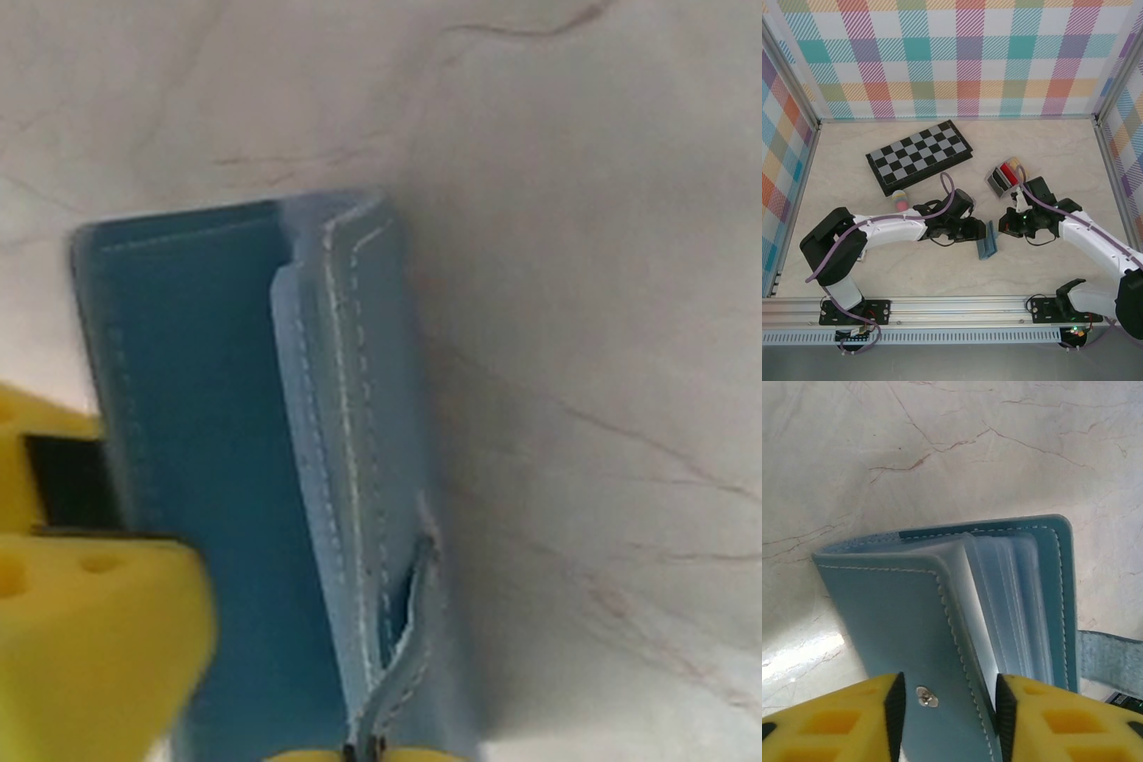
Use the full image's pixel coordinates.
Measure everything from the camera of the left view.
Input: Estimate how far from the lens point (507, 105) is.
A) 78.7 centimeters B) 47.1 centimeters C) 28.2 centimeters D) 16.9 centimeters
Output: D
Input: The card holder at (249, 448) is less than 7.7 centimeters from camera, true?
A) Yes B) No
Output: B
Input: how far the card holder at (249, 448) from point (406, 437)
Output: 3.0 centimeters
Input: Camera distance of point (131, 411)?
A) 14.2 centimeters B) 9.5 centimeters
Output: A
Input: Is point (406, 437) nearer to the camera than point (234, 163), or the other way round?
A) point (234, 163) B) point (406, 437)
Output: B
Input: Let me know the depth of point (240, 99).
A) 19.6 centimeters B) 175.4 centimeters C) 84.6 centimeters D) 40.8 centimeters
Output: A
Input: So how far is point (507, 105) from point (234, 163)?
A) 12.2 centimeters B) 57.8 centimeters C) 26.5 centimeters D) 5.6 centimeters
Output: D
